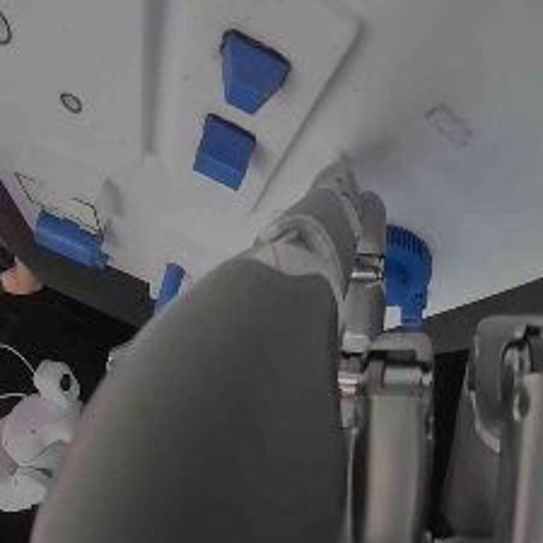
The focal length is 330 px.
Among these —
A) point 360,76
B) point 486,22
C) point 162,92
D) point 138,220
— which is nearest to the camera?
point 486,22

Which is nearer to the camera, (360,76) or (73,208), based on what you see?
(360,76)

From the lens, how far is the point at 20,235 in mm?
398

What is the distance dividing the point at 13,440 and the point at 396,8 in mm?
451

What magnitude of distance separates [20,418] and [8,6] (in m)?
0.36

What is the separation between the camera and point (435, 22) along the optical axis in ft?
0.28

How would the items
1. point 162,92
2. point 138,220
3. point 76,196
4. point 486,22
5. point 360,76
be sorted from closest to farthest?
point 486,22 → point 360,76 → point 162,92 → point 76,196 → point 138,220

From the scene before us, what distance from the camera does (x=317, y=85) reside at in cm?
10.7

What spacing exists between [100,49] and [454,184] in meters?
0.16

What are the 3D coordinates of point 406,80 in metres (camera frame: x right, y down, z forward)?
(0.048, -0.054, 0.105)

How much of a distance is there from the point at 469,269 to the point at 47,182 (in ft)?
0.90

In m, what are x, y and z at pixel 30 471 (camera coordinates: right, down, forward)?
(-0.281, 0.183, 0.288)

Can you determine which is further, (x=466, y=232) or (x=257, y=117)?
(x=466, y=232)

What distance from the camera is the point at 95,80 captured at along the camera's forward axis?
12.5cm

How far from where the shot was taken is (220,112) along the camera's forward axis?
0.413 ft

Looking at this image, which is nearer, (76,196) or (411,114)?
(411,114)

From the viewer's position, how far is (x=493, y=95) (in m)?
0.10

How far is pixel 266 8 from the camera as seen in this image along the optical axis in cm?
8.9

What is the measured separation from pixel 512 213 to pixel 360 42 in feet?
0.33

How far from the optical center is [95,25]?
10.1 cm

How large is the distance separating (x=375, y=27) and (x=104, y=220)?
20.9cm

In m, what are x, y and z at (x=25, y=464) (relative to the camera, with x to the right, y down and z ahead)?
(-0.287, 0.176, 0.287)

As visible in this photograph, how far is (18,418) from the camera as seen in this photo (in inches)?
11.89
